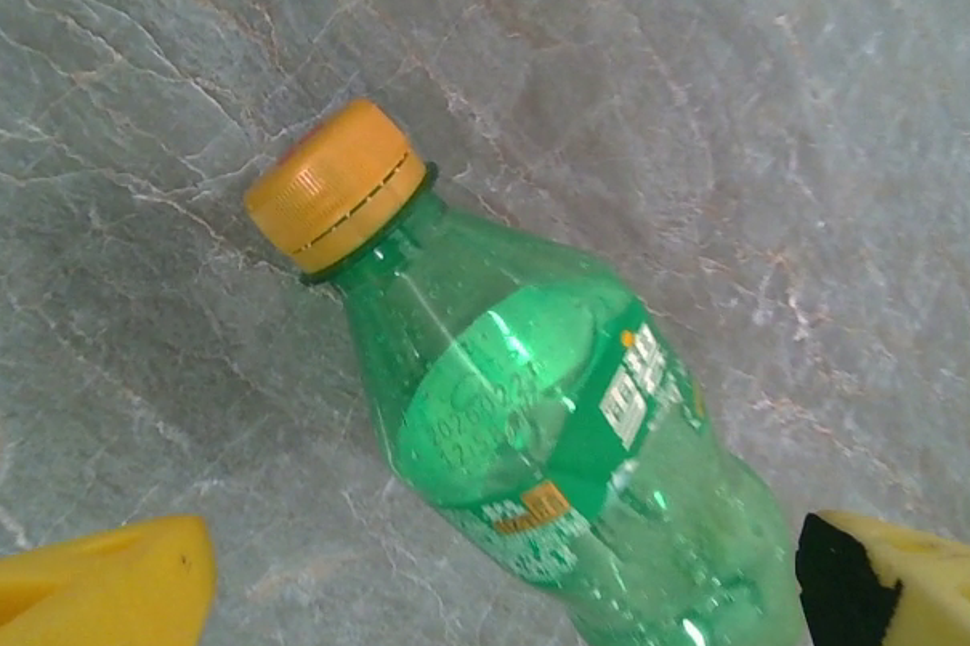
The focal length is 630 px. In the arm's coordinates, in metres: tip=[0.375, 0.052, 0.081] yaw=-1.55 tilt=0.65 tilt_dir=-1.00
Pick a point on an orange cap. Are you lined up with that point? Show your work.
Orange cap: pixel (340, 189)
Where the gripper would land if lowered vertically: (433, 494)
Error right in the picture ≈ -0.015 m
Error up in the picture ≈ 0.053 m
Picture right, in the arm's axes = (cos(yaw), sin(yaw)) = (cos(-1.55), sin(-1.55)) = (0.021, -1.000)
Picture up, in the arm's axes = (-sin(yaw), cos(yaw)) = (1.000, 0.021)
Move = error right · picture right + error up · picture up = -0.015 · (0.021, -1.000) + 0.053 · (1.000, 0.021) = (0.053, 0.016) m
Goal = tip + move = (0.375, 0.052) + (0.053, 0.016) = (0.428, 0.068) m
Distance to move = √(0.053² + 0.016²) = 0.055 m
Lined up (within 0.02 m)? 0.055 ≥ 0.02, so no
